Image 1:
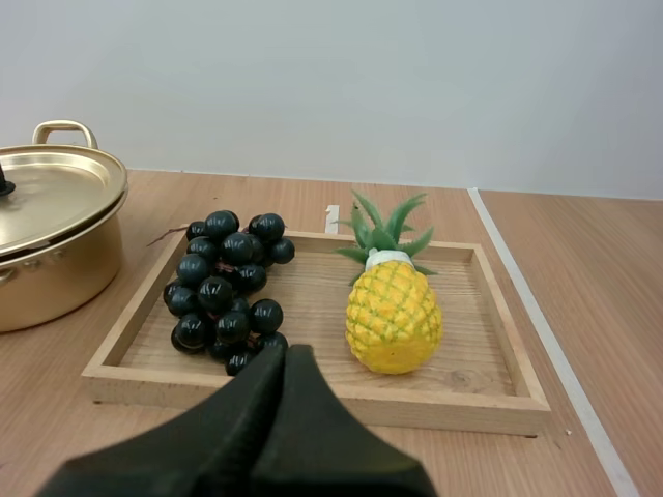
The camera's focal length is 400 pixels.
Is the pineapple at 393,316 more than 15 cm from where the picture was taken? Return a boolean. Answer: true
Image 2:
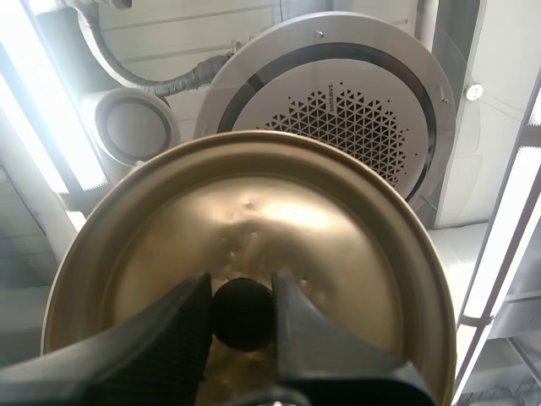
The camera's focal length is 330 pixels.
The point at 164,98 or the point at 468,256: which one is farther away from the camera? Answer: the point at 468,256
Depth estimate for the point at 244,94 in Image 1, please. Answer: 43.4 cm
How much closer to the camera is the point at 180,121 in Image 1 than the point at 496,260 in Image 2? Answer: 109.8 cm
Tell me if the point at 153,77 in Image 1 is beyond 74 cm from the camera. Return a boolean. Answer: false
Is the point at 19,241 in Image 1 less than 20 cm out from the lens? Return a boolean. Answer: false
